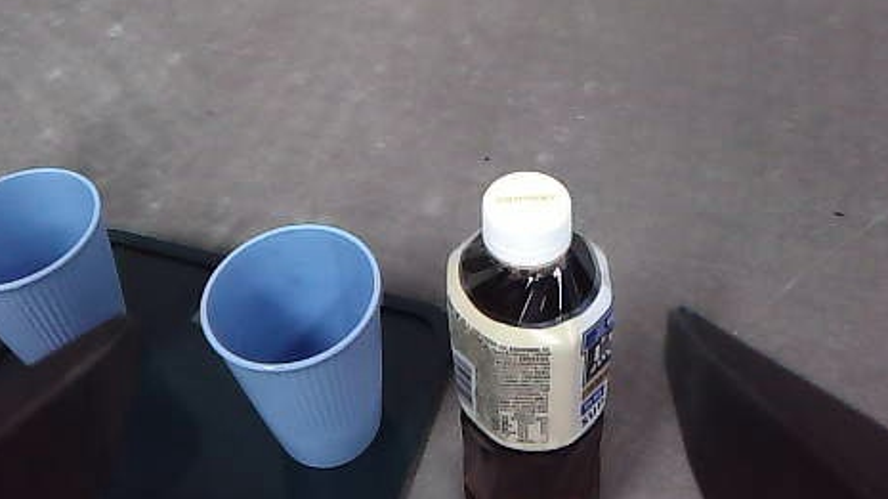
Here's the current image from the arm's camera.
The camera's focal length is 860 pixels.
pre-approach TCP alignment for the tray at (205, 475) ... left 10.1 centimetres, then down 25.3 centimetres
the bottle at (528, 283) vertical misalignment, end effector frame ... down 8.4 centimetres
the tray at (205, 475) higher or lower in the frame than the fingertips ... lower
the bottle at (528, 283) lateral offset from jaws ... right 4.3 centimetres
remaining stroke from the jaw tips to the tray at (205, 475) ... 24.7 centimetres
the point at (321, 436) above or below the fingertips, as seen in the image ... below
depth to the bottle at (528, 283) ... 29.7 centimetres
